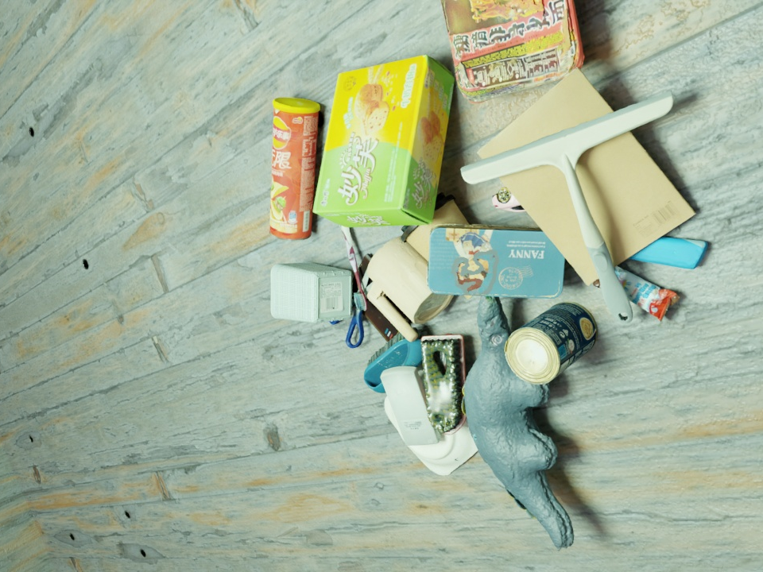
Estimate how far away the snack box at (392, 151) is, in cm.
96.8
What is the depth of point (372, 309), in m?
1.133
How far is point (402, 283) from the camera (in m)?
1.010
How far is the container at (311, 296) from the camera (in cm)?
115.8
